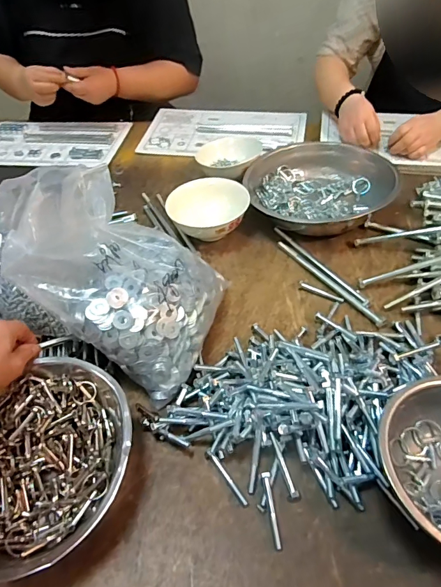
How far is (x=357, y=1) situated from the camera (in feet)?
3.141

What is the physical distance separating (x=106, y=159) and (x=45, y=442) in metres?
0.715

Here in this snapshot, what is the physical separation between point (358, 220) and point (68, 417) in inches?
22.33

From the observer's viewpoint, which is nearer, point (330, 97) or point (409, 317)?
point (409, 317)

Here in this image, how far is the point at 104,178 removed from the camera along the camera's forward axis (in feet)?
1.779

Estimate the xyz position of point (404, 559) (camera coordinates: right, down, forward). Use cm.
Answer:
(17.3, 25.4, 37.3)

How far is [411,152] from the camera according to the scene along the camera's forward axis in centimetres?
84.2

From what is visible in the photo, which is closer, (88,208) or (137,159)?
(88,208)

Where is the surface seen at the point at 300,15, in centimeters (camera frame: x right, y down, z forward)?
(30.2, -106.6, 165.1)

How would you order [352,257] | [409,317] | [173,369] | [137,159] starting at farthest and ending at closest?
1. [137,159]
2. [352,257]
3. [409,317]
4. [173,369]

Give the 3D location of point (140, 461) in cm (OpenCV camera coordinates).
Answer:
(-9.3, 19.4, 44.4)

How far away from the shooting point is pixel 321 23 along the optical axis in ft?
5.316

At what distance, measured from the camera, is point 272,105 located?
188.6 centimetres

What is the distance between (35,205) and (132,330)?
6.66 inches

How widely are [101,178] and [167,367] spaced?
26.6cm

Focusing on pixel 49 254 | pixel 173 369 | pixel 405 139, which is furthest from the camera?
pixel 405 139

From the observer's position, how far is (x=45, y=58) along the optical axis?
3.568 feet

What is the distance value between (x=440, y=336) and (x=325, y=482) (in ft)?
0.882

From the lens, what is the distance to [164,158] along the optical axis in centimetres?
95.2

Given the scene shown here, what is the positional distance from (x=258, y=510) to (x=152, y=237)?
0.347m

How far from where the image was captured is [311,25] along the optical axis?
1.645 meters

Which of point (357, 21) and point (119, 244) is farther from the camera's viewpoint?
point (357, 21)

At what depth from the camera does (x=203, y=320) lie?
0.509 m
